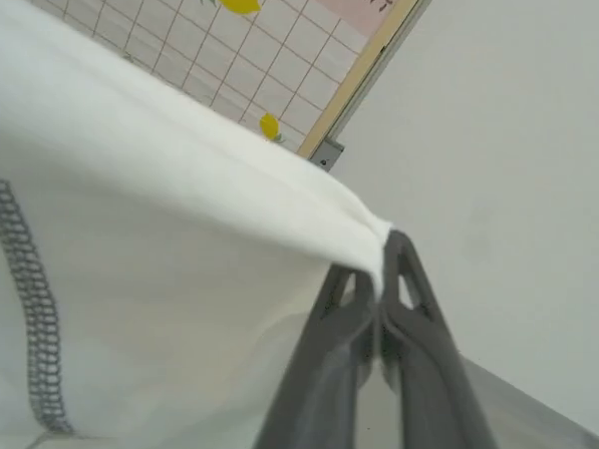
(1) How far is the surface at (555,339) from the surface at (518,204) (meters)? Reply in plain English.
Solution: The estimated distance from the surface at (518,204) to the surface at (555,339) is 0.359 meters.
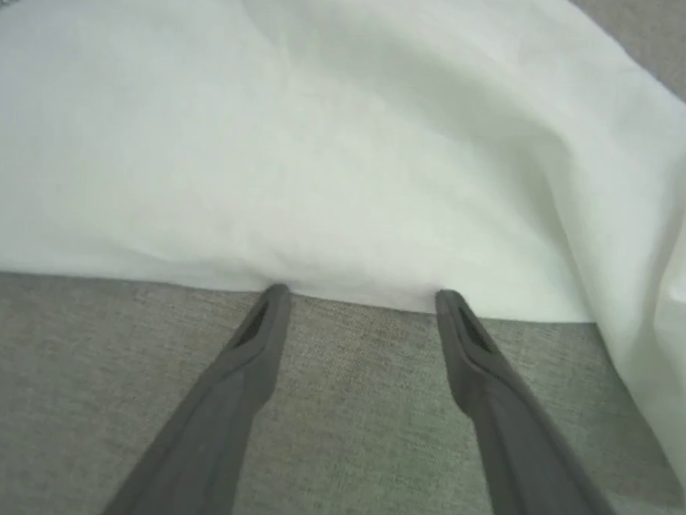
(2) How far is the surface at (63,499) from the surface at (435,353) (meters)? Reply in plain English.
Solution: The estimated distance from the surface at (435,353) to the surface at (63,499) is 0.117 meters.
